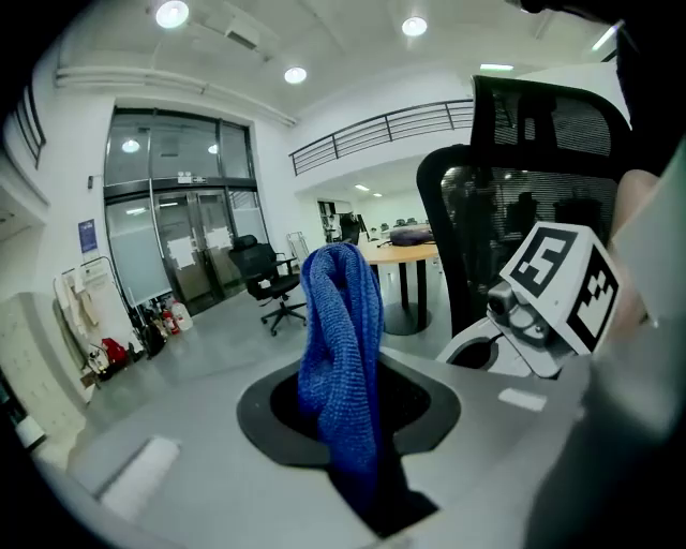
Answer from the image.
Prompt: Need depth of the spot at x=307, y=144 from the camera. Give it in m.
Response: Close to 3.876 meters.

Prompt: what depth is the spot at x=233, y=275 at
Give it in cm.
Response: Its depth is about 310.7 centimeters.

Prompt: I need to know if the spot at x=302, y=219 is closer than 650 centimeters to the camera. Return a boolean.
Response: true

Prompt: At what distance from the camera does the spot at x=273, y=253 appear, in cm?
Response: It's about 387.7 centimeters away.

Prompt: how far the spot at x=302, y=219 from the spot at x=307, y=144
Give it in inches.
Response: roughly 87.4 inches

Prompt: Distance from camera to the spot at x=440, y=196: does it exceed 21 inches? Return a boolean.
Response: false

